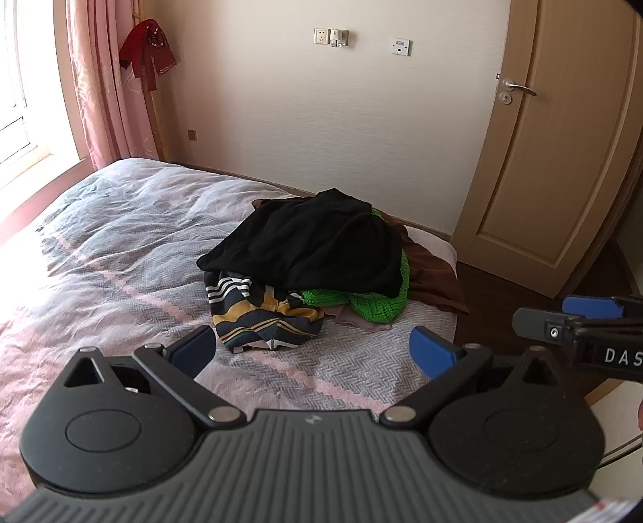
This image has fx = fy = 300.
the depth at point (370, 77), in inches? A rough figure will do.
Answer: About 49 inches.
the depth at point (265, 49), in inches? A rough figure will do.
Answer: About 52 inches.
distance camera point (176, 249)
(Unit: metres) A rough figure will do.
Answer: About 0.72 metres.
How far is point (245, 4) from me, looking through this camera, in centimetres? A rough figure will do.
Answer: About 116 centimetres.
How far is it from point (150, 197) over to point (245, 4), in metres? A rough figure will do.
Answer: About 1.21 metres.
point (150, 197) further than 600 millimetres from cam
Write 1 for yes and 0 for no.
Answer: 1
